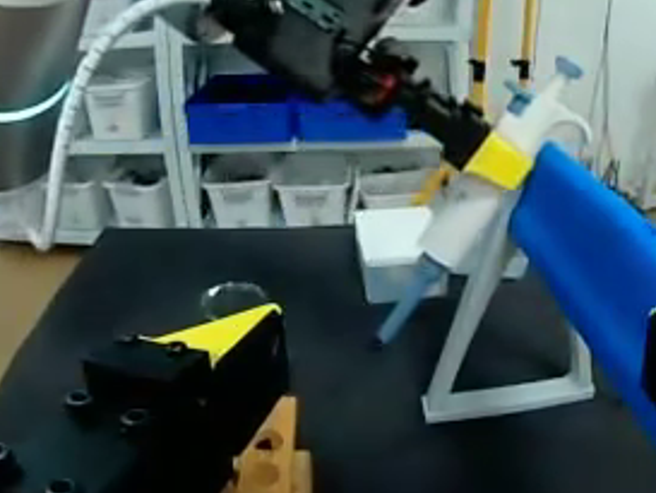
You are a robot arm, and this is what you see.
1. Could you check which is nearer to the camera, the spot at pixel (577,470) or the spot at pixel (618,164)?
spot at pixel (577,470)
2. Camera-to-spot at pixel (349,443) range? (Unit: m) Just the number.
0.44
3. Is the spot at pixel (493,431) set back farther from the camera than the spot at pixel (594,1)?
nope
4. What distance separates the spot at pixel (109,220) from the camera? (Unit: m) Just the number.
2.24
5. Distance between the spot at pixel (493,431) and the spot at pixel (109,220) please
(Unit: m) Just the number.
2.17
